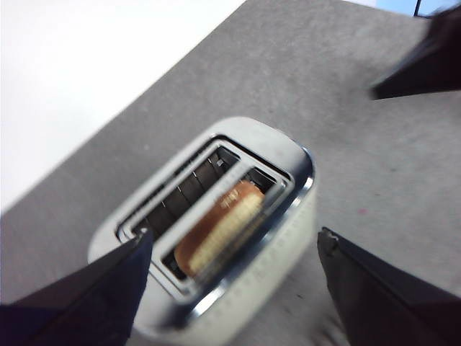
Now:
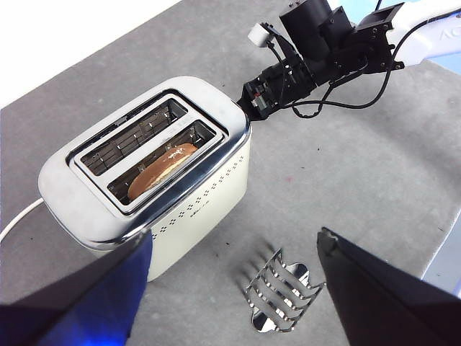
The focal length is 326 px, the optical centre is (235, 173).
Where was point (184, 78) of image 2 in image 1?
[231, 121]
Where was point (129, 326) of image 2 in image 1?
on the gripper
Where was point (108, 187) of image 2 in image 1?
[161, 260]
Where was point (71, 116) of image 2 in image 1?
[120, 168]
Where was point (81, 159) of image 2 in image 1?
[131, 229]
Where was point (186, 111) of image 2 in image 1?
[238, 158]
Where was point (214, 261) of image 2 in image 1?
[288, 320]
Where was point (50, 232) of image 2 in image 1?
hidden
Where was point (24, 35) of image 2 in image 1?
[66, 94]
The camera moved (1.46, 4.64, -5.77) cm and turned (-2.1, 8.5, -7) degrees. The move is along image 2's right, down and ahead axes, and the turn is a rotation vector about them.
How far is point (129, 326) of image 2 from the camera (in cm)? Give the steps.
In image 1: it moves with the camera, so can't triangulate
Depth by eye ≈ 10.9 cm
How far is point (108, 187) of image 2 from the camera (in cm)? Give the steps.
In image 1: (161, 260)
Lens distortion: small
With the camera's turn undone = (161, 260) rotated by (2.1, -8.5, 7) degrees = (99, 238)
Shift in y = 238 − 187 = 51 px
Pixels from centre = 238 − 173 = 65 px
Depth = (focal length × move down − pixels from centre × move ahead) ÷ shift = (326 × 4.64 − 65 × (-5.77)) ÷ 51 = (1512.64 − (-375.05)) ÷ 51 = 1887.69 ÷ 51 = 37.0 cm
